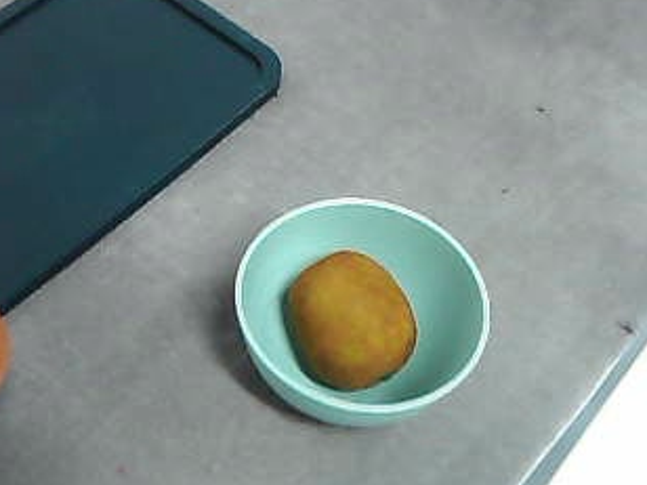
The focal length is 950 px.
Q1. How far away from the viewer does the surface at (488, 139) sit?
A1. Approximately 59.2 centimetres.

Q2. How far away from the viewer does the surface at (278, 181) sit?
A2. Approximately 55.2 centimetres.

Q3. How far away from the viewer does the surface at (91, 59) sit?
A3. Approximately 58.7 centimetres.

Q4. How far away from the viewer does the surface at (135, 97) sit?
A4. Approximately 57.3 centimetres.

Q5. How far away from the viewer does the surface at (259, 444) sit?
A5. Approximately 45.1 centimetres.

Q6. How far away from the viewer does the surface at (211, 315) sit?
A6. Approximately 49.2 centimetres.

